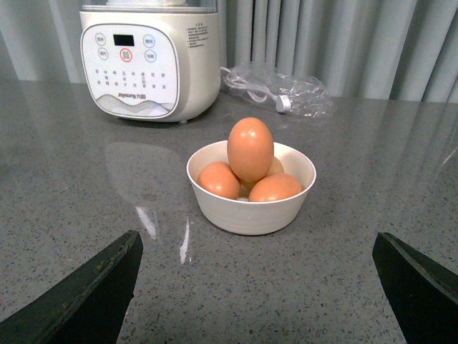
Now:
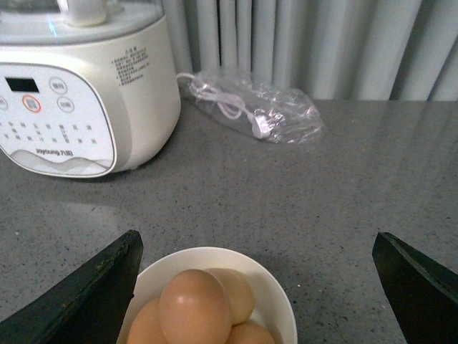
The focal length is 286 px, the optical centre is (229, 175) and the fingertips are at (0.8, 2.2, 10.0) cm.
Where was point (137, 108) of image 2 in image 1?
[197, 68]
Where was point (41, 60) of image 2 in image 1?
[141, 22]
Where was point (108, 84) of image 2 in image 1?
[182, 44]
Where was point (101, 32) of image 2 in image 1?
[182, 8]
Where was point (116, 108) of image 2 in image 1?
[184, 62]
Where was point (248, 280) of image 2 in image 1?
[280, 160]
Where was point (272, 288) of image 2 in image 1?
[300, 161]
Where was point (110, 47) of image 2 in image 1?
[187, 18]
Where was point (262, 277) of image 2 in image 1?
[291, 156]
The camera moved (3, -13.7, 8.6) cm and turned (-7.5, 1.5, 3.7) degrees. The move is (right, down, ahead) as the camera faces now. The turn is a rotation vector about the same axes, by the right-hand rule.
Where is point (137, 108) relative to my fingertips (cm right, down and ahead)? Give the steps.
Match in image 1: (197, 68)
Lens distortion: small
With the camera's turn undone = (197, 68) rotated by (7.5, -1.5, -3.7) degrees = (179, 25)
Parallax in y = 25 - 108 = -83 px
Pixels from centre = 25 - 175 = -150 px
Depth = (focal length * move down - pixels from centre * move ahead) / parallax = (286 * (-13.7) - (-150) * 8.6) / (-83) = (-3918.2 - (-1290)) / (-83) = -2628.2 / (-83) = 31.7 cm
Right of the camera = (x - centre x) * depth / focal length = (137 - 229) * 31.7 / 286 = -10.2 cm
Down from the camera = (y - centre y) * depth / focal length = (108 - 175) * 31.7 / 286 = -7.4 cm
From the fingertips = (right, down, depth) - fingertips = (-10.2, -7.4, 31.7) - (0.8, 2.2, 10.0) = (-11.0, -9.6, 21.7) cm
If I closed now, would that point be between the fingertips? no
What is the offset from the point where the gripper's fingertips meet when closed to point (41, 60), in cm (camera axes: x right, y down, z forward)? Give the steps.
Match in image 1: (141, 22)
Lens distortion: small
With the camera's turn undone = (141, 22) rotated by (7.5, -1.5, -3.7) degrees = (113, -25)
Parallax in y = -25 - 60 = -85 px
Pixels from centre = -25 - 175 = -200 px
Depth = (focal length * move down - pixels from centre * move ahead) / parallax = (286 * (-13.7) - (-200) * 8.6) / (-85) = (-3918.2 - (-1720)) / (-85) = -2198.2 / (-85) = 25.9 cm
Right of the camera: about -17.3 cm
Down from the camera: about -10.6 cm
From the fingertips = (right, down, depth) - fingertips = (-17.3, -10.6, 25.9) - (0.8, 2.2, 10.0) = (-18.1, -12.8, 15.9) cm
If I closed now, would that point be between the fingertips? no
